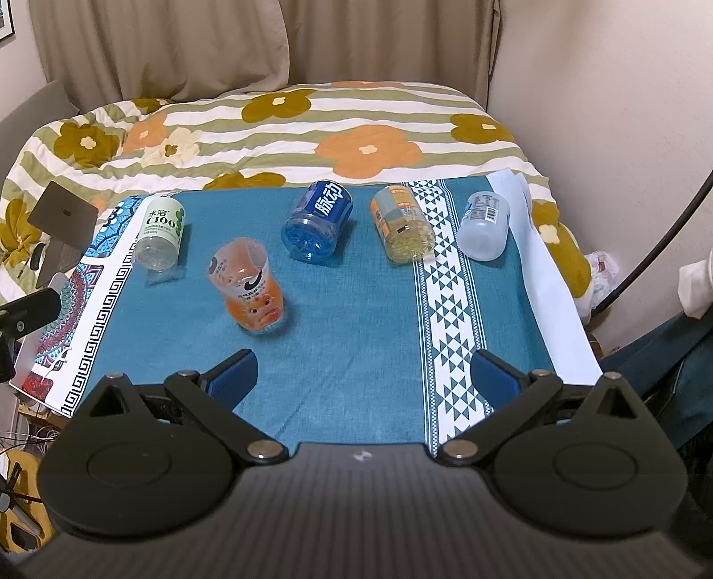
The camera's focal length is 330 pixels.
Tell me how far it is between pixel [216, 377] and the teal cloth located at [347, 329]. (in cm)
24.7 cm or so.
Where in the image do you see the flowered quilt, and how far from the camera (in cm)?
[276, 129], 97.2 cm
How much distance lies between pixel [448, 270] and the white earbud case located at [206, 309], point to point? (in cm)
No white earbud case in view, so I can't say.
